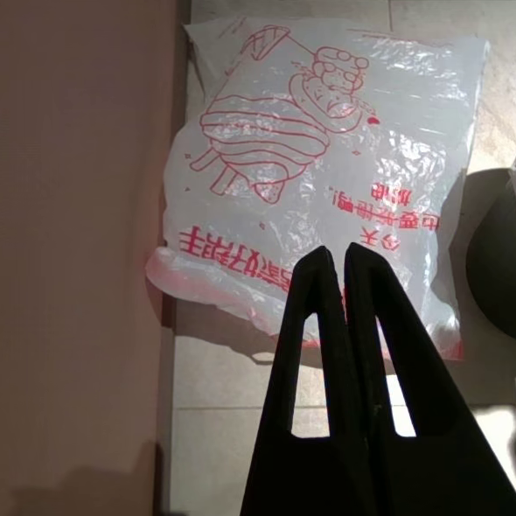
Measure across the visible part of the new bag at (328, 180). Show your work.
Physical size ≈ 36.6 cm
Edges: (168, 160), (459, 198)
Apparent size = √((459 - 168)² + (198 - 160)²) = 293 px
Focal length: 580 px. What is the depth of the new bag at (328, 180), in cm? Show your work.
Distance = focal length · physical size / apparent size = 580 · 36.6 / 293 = 72.5 cm
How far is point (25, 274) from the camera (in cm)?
33.0
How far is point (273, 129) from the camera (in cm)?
68.0
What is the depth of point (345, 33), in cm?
80.1
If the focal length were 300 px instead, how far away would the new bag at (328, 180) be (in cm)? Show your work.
Distance = focal length · physical size / apparent size = 300 · 36.6 / 293 = 37.5 cm
